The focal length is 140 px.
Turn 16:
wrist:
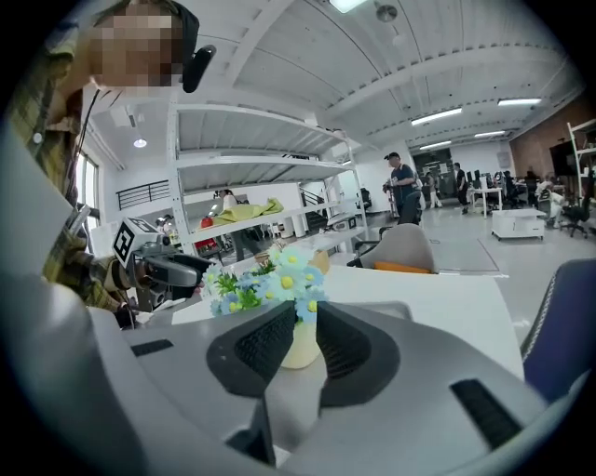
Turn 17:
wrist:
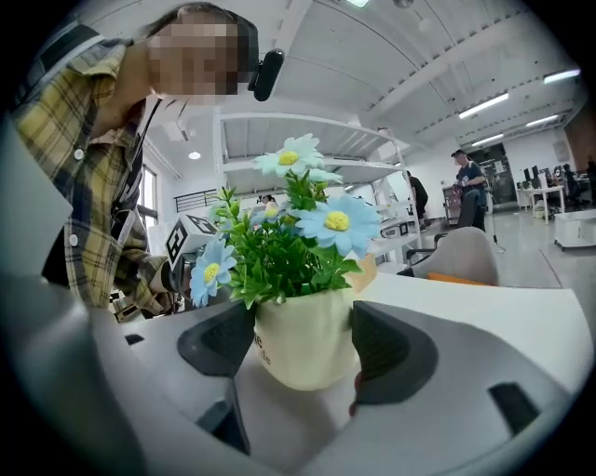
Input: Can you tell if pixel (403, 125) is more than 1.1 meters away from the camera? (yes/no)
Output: Yes.
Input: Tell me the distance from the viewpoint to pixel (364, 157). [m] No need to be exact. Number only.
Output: 2.05
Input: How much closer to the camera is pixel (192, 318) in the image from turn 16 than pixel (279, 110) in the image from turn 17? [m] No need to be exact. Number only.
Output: 1.35
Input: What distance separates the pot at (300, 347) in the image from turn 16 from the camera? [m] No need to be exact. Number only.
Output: 0.16
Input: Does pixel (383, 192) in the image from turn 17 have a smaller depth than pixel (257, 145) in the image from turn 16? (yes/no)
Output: No.
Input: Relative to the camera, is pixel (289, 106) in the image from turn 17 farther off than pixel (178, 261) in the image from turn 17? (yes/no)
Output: Yes.
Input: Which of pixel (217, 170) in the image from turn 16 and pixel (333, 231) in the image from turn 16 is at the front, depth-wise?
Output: pixel (217, 170) in the image from turn 16
